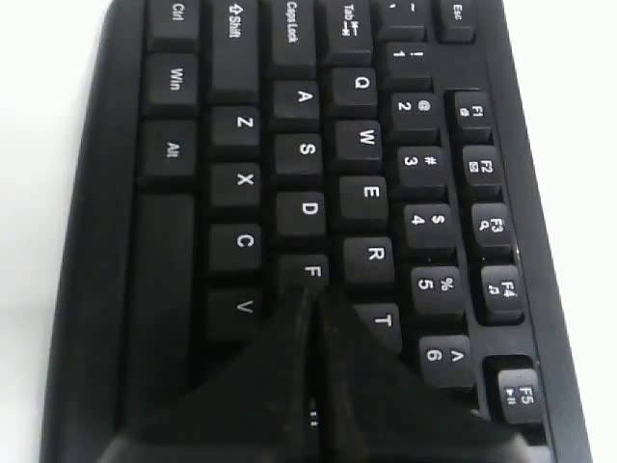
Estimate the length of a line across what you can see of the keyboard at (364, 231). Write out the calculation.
Actual span ≈ 14.1 cm
Edges: (68, 231), (545, 231)
Apparent span = 545 - 68 = 477 px
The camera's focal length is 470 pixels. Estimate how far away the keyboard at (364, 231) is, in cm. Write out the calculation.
Depth = focal length · actual span / apparent span = 470 · 14.1 / 477 = 13.9 cm
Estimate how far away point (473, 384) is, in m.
0.127
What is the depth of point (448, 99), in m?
0.154
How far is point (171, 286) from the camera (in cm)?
12.9
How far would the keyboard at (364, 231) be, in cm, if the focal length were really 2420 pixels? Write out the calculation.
Depth = focal length · actual span / apparent span = 2420 · 14.1 / 477 = 71.5 cm
